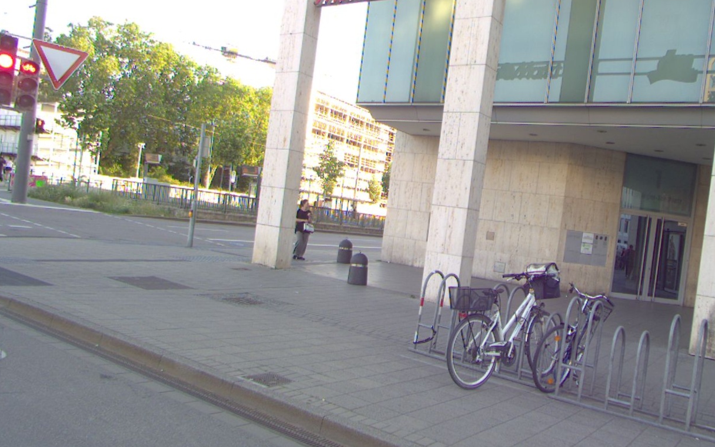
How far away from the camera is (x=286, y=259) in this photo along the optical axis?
14670 millimetres

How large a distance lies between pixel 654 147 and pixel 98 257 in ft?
44.9

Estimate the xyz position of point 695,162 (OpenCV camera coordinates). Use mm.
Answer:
(9830, -1746, 15768)

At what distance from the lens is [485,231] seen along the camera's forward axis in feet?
57.3

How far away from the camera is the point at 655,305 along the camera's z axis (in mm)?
15659

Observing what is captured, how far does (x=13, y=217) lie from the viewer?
773 inches

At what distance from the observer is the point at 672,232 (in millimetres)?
22299

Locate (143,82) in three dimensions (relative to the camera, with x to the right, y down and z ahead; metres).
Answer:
(-27.74, -17.88, 81.54)

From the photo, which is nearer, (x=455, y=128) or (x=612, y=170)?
(x=455, y=128)

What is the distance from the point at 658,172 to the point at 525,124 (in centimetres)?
740

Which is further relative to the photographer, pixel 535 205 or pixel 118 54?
pixel 118 54

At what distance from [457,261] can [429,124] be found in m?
6.41

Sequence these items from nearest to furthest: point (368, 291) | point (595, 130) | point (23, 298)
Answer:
1. point (23, 298)
2. point (368, 291)
3. point (595, 130)

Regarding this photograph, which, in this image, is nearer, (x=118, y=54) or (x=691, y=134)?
(x=691, y=134)

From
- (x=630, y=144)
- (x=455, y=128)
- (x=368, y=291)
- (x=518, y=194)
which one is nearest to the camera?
(x=455, y=128)

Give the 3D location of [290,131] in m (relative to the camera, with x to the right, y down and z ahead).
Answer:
(-1.56, -2.13, 14.40)

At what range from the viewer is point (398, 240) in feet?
63.2

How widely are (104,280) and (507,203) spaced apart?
11205 mm

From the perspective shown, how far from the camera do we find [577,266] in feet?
52.9

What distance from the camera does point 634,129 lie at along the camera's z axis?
13.0m

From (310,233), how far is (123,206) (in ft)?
48.5

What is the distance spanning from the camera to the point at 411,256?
19.0 meters

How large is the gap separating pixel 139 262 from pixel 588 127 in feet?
34.8
